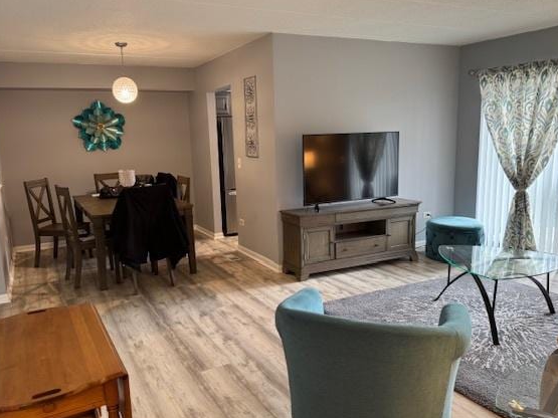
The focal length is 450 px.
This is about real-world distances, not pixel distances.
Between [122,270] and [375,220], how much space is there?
2739 mm

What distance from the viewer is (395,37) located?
195 inches

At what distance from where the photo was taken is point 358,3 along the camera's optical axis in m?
3.54

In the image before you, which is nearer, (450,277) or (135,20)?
(135,20)

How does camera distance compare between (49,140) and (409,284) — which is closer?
(409,284)

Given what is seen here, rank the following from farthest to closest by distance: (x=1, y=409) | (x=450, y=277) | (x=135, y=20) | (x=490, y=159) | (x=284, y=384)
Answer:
(x=490, y=159) > (x=450, y=277) > (x=135, y=20) > (x=284, y=384) > (x=1, y=409)

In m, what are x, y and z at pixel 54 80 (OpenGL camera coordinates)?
(-2.87, 1.64, -5.71)

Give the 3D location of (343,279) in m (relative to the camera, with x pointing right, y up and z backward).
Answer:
(0.65, -0.72, -4.58)

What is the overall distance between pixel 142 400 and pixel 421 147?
435cm

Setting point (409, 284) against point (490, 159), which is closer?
point (409, 284)

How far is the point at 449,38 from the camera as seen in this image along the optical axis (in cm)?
512

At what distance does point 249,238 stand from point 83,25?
2839mm

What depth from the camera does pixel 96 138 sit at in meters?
6.27

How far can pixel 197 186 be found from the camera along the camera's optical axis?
7010 mm

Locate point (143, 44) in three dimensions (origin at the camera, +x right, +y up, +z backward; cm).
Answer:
(-143, 173, -475)

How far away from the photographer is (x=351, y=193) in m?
4.85

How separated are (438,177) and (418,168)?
14.1 inches

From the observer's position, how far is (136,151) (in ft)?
21.7

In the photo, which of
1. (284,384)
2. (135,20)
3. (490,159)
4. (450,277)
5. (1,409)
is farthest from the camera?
(490,159)

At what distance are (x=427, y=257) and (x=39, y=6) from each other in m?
4.52

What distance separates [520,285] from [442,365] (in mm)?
3065

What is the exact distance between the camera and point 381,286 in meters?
4.32

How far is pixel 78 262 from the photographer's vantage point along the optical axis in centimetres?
445
